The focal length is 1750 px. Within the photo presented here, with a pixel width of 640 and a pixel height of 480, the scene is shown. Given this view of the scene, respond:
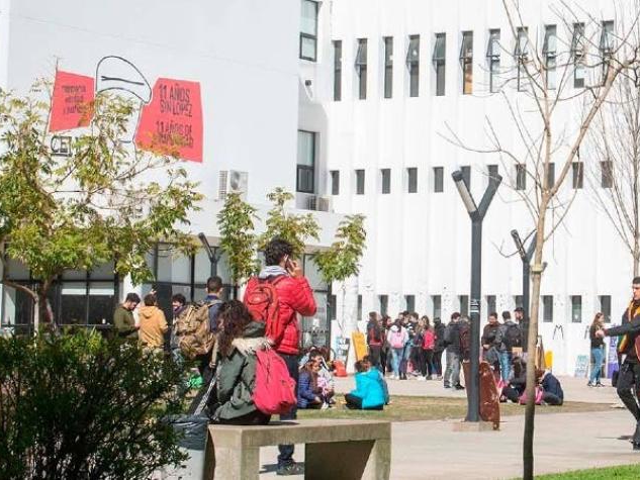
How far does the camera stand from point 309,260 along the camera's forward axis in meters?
46.7

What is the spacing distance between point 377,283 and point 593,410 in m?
29.6

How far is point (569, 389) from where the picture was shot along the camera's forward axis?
40052mm

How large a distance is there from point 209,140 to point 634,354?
2941 cm

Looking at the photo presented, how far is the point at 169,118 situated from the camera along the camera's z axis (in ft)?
147

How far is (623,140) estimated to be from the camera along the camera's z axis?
1946 inches

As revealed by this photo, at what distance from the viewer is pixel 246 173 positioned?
47190mm

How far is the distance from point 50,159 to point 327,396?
5516 mm

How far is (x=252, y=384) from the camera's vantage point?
11455 mm

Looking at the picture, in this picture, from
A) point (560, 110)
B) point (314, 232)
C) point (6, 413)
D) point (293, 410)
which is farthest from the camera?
point (560, 110)

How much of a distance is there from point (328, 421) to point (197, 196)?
54.8ft

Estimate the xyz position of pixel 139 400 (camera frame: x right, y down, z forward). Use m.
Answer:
(-0.92, 0.81, 8.83)

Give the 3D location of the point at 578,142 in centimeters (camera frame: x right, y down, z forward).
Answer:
(183, -68, 1235)

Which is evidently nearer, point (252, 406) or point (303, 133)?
point (252, 406)

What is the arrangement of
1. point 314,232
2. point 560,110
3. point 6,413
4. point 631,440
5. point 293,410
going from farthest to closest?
point 560,110 > point 314,232 > point 631,440 > point 293,410 > point 6,413

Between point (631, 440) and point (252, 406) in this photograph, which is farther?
point (631, 440)

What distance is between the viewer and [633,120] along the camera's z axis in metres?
47.5

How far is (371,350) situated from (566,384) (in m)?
5.20

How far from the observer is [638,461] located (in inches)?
658

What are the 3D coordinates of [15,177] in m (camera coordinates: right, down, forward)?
(-4.45, -0.92, 25.47)

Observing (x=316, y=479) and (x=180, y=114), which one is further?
(x=180, y=114)

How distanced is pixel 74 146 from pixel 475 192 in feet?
101

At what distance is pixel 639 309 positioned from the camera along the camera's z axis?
1796 cm
